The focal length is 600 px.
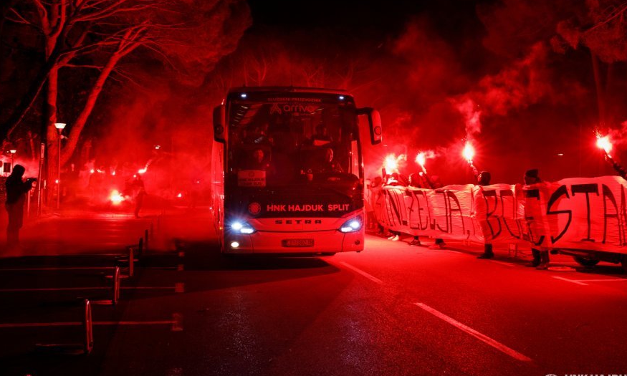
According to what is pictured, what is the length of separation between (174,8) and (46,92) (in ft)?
27.4

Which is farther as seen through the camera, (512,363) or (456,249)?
(456,249)

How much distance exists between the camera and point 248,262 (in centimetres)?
1319

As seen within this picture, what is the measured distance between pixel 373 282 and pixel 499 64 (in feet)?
78.5

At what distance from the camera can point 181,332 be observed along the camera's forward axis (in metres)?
6.72

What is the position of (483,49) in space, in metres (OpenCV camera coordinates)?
(9.36, -7.62, 33.00)

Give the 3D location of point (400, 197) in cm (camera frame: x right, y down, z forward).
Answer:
(257, 28, 1784)

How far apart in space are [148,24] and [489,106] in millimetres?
17057

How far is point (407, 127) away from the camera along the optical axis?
130 ft

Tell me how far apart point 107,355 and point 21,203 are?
9945 mm

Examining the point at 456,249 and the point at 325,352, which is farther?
the point at 456,249

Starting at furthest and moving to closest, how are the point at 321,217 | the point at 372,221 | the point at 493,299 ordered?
the point at 372,221 > the point at 321,217 > the point at 493,299

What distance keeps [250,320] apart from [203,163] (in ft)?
179

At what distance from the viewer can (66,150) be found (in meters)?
31.1

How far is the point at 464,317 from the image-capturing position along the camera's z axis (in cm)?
737

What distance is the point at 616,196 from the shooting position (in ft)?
36.2

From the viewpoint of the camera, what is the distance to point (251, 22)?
31.2 metres

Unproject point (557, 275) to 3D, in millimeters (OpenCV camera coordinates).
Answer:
(4478, 1606, 11046)

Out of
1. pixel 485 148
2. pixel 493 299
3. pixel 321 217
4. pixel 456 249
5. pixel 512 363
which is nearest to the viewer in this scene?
pixel 512 363

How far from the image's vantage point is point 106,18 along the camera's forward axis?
2684 cm

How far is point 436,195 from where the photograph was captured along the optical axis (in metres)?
16.1

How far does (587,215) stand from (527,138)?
70.6 ft

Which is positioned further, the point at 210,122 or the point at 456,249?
the point at 210,122
